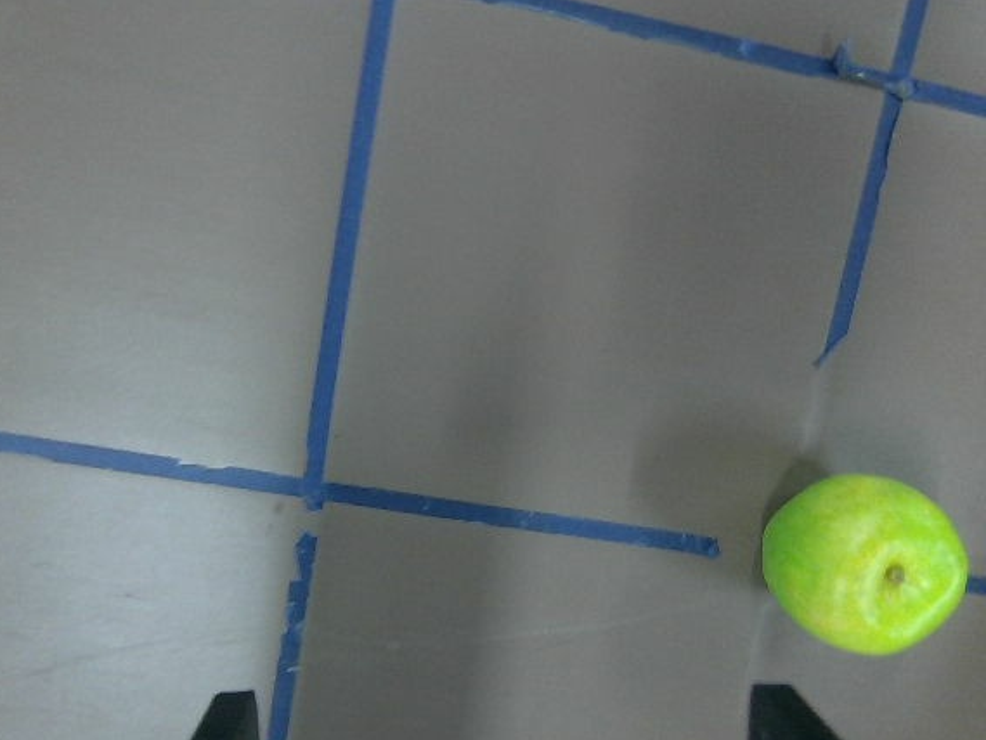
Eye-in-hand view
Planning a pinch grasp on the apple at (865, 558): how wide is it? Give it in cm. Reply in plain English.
Maybe 7.9 centimetres.
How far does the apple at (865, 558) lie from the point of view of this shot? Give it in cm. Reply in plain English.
That's 34.7 centimetres.
